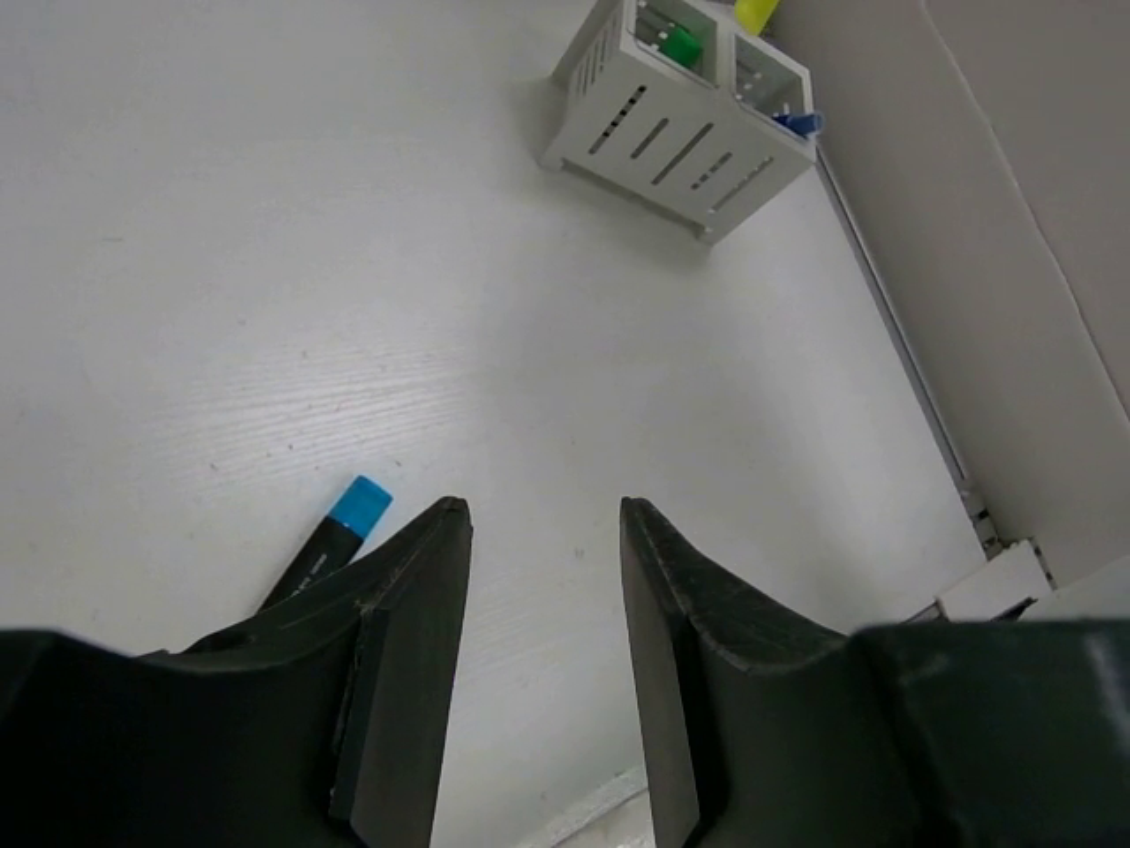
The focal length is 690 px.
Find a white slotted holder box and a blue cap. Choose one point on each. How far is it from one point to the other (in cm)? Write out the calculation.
White slotted holder box: pixel (693, 140), depth ≈ 54.1 cm
Blue cap: pixel (362, 504), depth ≈ 40.8 cm
Gap in the image plane ≈ 34.9 cm
Depth gap = 54.1 − 40.8 = 13.3 cm
Straight-line distance = √(gap in the image plane² + depth gap²) = √(34.9² + 13.3²) = 37.3 cm
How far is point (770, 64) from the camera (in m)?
0.573
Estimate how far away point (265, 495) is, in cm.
39.8
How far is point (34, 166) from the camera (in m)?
0.391
